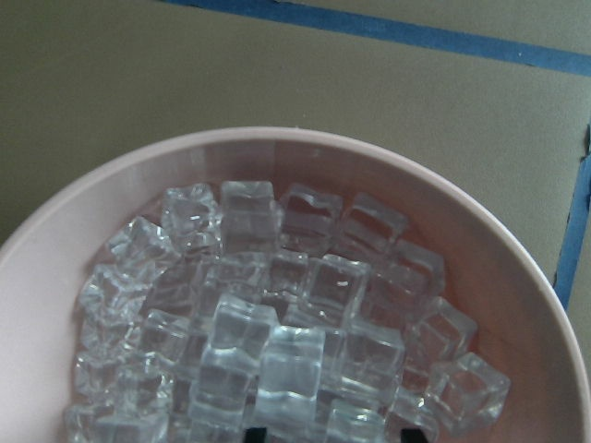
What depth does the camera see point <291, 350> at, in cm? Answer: 15.6 cm
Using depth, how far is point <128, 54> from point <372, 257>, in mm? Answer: 157 mm
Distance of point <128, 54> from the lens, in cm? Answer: 21.5 cm
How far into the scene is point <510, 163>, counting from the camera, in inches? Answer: 8.6 in
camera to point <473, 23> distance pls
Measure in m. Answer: 0.213 m
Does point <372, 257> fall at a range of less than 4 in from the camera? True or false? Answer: false
